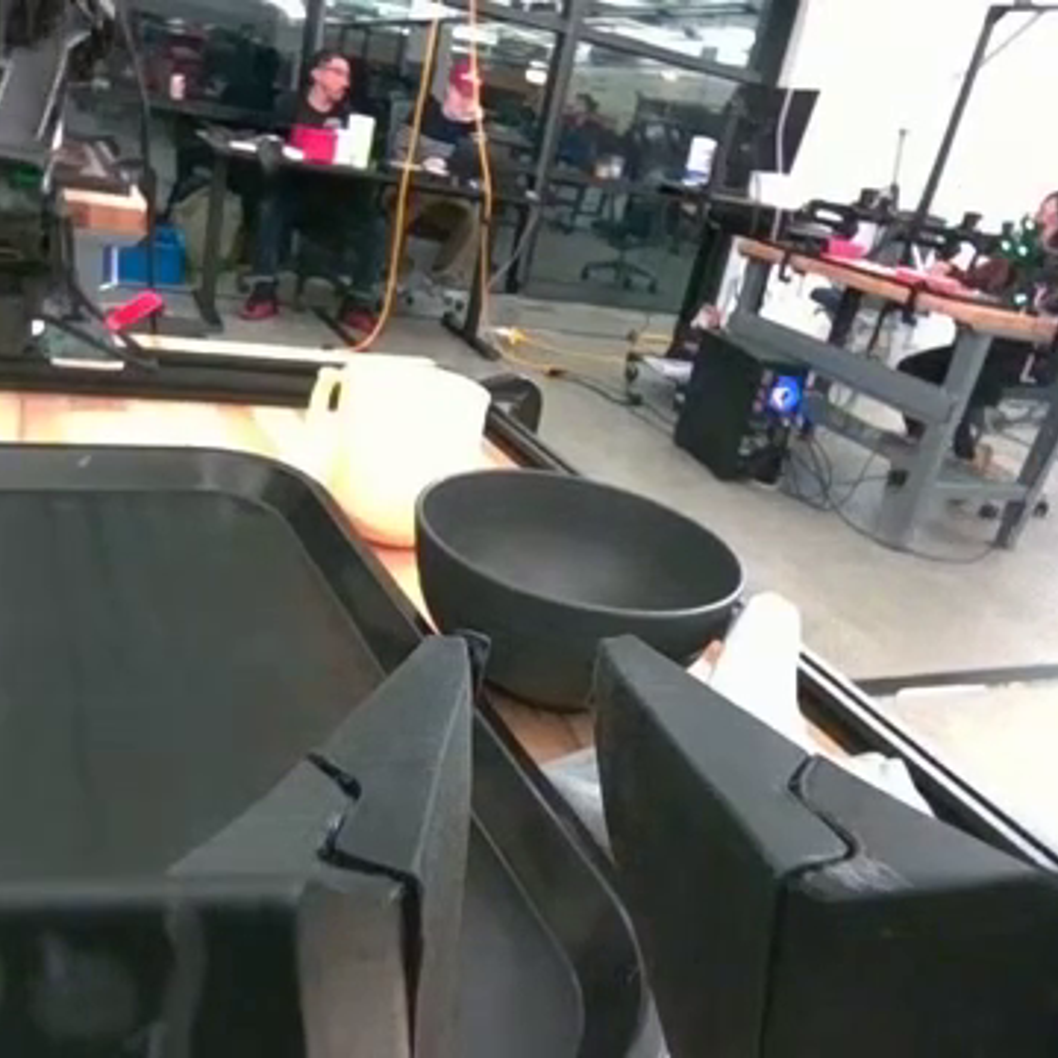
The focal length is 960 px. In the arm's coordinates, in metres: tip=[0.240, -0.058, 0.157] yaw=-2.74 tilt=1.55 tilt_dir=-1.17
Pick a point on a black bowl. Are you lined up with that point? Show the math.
Black bowl: pixel (577, 574)
Where the gripper would land if lowered vertically: below the image
Offset right in the image ~ 0.071 m
Offset up in the image ~ 0.358 m
Image right, in the arm's axes = (cos(yaw), sin(yaw)) = (cos(-2.74), sin(-2.74)) = (-0.920, -0.391)
Image up, in the arm's axes = (-sin(yaw), cos(yaw)) = (0.391, -0.920)
Move = offset right * image right + offset up * image up = 0.071 * (-0.920, -0.391) + 0.358 * (0.391, -0.920) = (0.075, -0.357) m
Goal = tip + move = (0.240, -0.058) + (0.075, -0.357) = (0.315, -0.415) m
Distance to move = sqrt(0.075**2 + (-0.357)**2) = 0.365 m
Lined up (within 0.02 m)? 0.365 >= 0.02, so no
